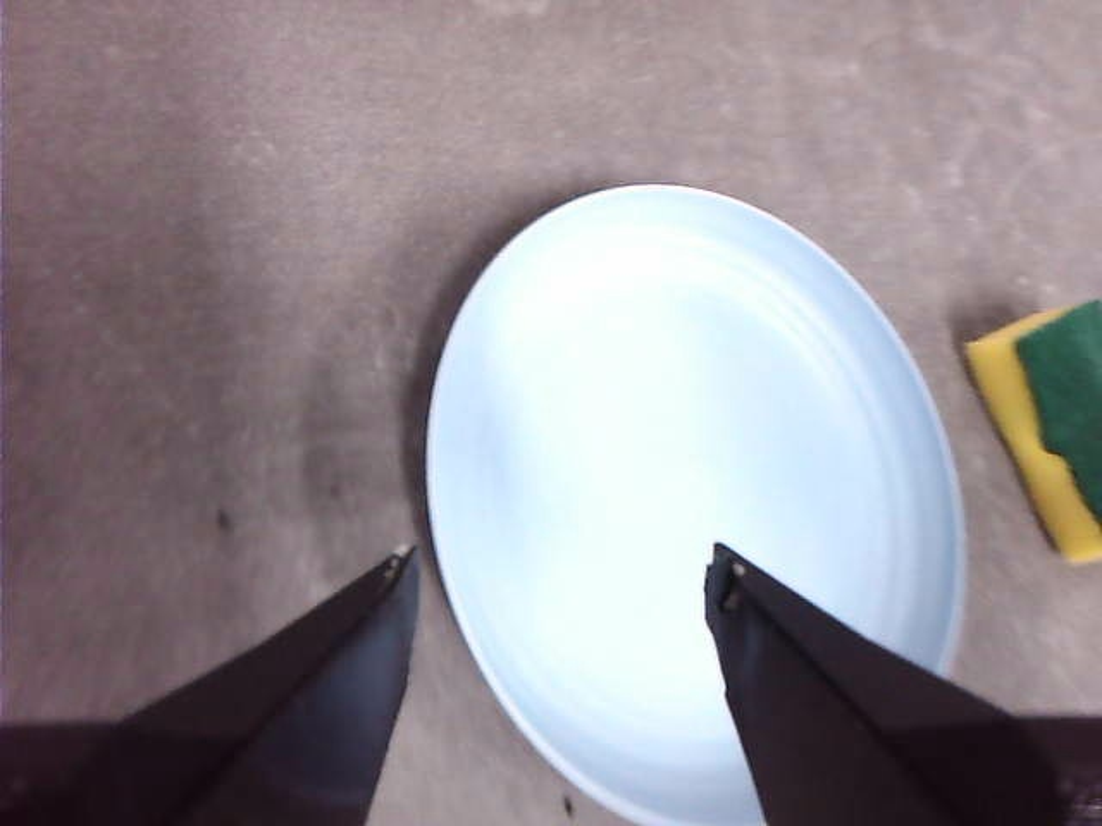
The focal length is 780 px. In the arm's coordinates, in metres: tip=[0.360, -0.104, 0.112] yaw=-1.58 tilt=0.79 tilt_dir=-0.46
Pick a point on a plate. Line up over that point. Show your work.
Plate: at (667, 377)
Spot straight below the gripper: (414, 620)
Offset right in the image ≈ 0.086 m
Offset up in the image ≈ 0.088 m
Image right, in the arm's axes = (cos(yaw), sin(yaw)) = (cos(-1.58), sin(-1.58)) = (-0.009, -1.000)
Image up, in the arm's axes = (-sin(yaw), cos(yaw)) = (1.000, -0.009)
Move = offset right × image right + offset up × image up = 0.086 × (-0.009, -1.000) + 0.088 × (1.000, -0.009) = (0.087, -0.087) m
New position = tip + move = (0.360, -0.104) + (0.087, -0.087) = (0.447, -0.191) m
Length of the move = √(0.087² + (-0.087)²) = 0.123 m
Lined up before moving (within 0.02 m)? 0.123 ≥ 0.02, so no
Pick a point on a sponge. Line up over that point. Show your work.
Sponge: at (1039, 365)
Spot straight below the gripper: (414, 620)
Offset right in the image ≈ 0.261 m
Offset up in the image ≈ 0.113 m
Image right, in the arm's axes = (cos(yaw), sin(yaw)) = (cos(-1.58), sin(-1.58)) = (-0.009, -1.000)
Image up, in the arm's axes = (-sin(yaw), cos(yaw)) = (1.000, -0.009)
Move = offset right × image right + offset up × image up = 0.261 × (-0.009, -1.000) + 0.113 × (1.000, -0.009) = (0.111, -0.262) m
New position = tip + move = (0.360, -0.104) + (0.111, -0.262) = (0.471, -0.366) m
Length of the move = √(0.111² + (-0.262)²) = 0.285 m
Lined up before moving (within 0.02 m)? 0.285 ≥ 0.02, so no
